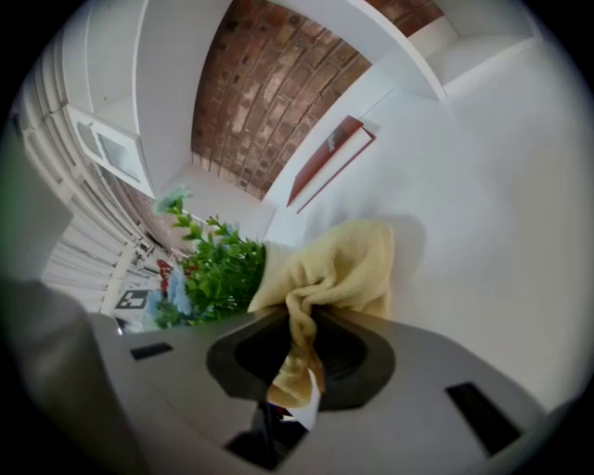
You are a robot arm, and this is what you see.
In this image, the depth of the surface at [378, 120] is roughly 22.6 centimetres.
In this image, the depth of the surface at [305, 147] is roughly 43.1 centimetres.
In this image, the depth of the surface at [298, 326] is roughly 8.8 centimetres.
